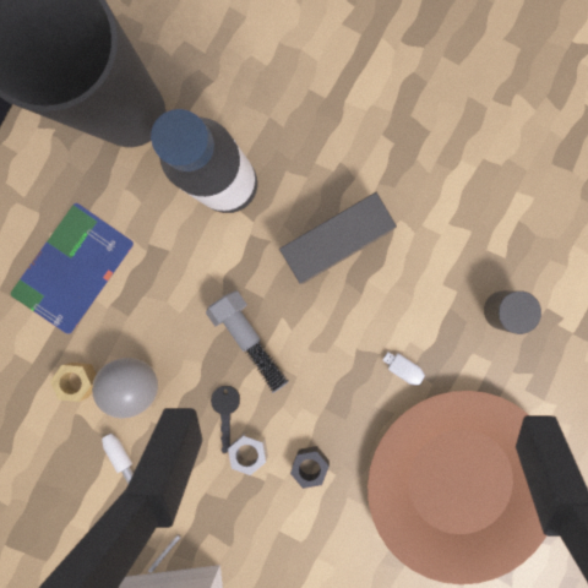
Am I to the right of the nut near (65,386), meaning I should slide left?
Yes.

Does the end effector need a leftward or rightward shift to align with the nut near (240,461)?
Left, no doubt.

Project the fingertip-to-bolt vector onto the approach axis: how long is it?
18.4 cm in the pointing direction.

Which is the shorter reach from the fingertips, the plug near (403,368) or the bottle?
closer: the bottle

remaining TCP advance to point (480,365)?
That'd be 19.6 cm.

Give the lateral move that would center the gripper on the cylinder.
It's 10.7 cm right.

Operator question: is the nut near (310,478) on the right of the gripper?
No.

